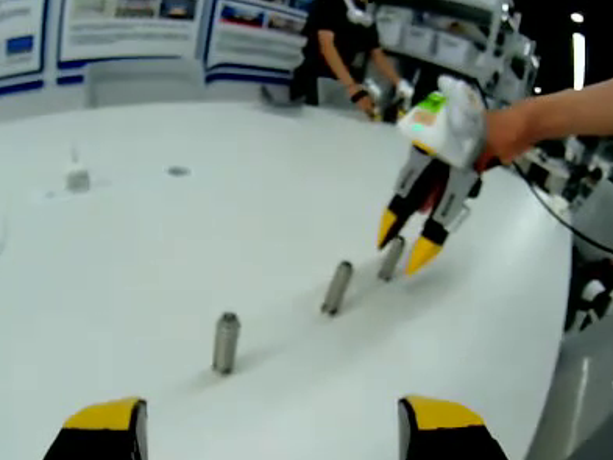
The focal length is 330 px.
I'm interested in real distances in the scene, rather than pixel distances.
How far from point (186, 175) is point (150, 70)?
659mm

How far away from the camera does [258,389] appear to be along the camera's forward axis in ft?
0.724

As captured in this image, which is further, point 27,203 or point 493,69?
point 493,69

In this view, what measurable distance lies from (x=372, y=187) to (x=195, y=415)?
1.776 ft

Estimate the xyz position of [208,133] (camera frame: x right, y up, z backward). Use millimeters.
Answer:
(-225, 229, -728)

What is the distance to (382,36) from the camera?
247.0 cm

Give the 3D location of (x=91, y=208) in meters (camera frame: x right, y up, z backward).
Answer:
(-0.275, 0.032, -0.361)

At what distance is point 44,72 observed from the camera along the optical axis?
131.5 cm

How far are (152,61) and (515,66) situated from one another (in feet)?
10.883

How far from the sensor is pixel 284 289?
326 millimetres

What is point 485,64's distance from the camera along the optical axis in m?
1.821

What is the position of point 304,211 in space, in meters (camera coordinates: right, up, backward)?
(-0.002, 0.027, -0.486)

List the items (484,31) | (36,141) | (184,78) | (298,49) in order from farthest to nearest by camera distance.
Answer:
(484,31), (298,49), (184,78), (36,141)

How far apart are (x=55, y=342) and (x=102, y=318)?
47 mm

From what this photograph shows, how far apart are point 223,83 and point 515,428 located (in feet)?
8.235

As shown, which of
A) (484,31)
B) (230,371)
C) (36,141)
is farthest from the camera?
(484,31)

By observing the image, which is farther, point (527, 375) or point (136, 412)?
point (527, 375)

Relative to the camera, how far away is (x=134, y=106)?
87.7 cm

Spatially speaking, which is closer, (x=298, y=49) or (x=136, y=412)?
(x=136, y=412)

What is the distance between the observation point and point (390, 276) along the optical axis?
1.236 ft

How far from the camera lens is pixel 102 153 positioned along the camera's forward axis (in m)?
0.515

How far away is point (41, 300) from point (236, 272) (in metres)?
0.197

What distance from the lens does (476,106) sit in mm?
245
